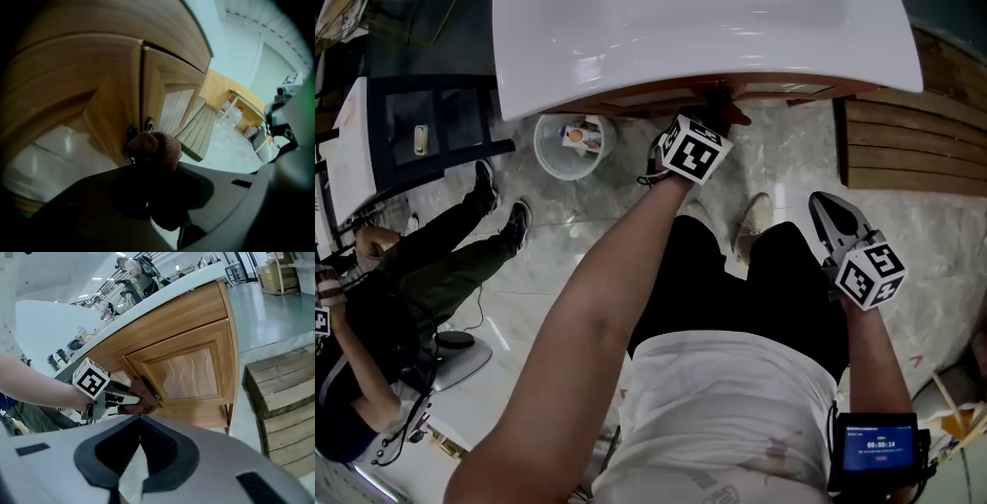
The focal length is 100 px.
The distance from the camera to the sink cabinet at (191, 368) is 28.1 cm.
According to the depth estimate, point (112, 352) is 29.6 cm from the camera.
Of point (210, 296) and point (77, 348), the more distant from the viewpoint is point (77, 348).
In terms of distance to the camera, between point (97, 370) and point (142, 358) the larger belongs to point (142, 358).
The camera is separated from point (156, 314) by 19.3 cm.
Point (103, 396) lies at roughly 23.4 cm from the camera.
